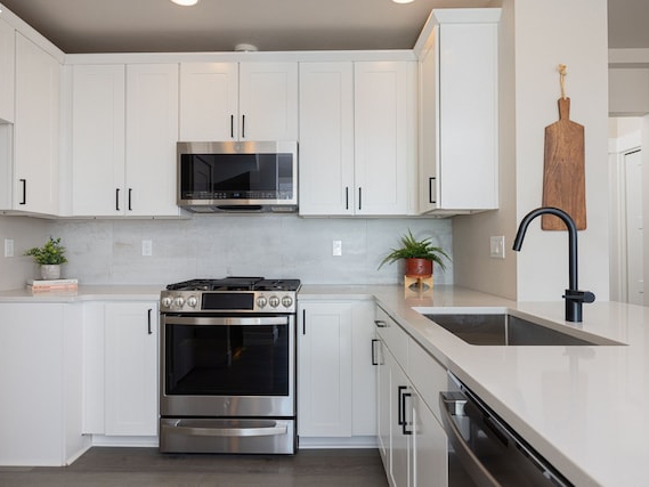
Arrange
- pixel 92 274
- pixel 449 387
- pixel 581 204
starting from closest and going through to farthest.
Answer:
pixel 449 387
pixel 581 204
pixel 92 274

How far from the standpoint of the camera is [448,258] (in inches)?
120

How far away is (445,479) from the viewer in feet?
3.58

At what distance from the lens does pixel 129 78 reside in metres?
2.74

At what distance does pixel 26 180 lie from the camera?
2.45 meters

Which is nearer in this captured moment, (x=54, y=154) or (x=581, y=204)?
(x=581, y=204)

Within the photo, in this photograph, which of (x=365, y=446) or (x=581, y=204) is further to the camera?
(x=365, y=446)

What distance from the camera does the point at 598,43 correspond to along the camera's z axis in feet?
6.91

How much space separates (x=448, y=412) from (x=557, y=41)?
1961 mm

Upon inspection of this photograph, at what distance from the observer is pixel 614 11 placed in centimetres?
270

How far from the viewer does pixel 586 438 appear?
22.7 inches

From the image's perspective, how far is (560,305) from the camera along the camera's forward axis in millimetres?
1944

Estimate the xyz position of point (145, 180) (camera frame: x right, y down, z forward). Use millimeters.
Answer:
(-1135, -398, 2751)

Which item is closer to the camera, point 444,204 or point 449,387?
point 449,387

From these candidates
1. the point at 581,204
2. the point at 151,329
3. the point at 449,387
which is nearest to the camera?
the point at 449,387

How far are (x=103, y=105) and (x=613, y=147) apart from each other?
192 inches

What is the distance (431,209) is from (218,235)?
148 cm

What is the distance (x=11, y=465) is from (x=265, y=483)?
53.6 inches

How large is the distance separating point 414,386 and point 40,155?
8.13 feet

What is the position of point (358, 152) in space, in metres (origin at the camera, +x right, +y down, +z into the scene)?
(0.21, -0.57, 2.75)

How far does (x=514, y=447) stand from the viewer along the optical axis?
67 centimetres

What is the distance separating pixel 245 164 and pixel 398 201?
0.97 meters

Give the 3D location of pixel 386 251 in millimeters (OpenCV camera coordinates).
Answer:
(430, 56, 3075)
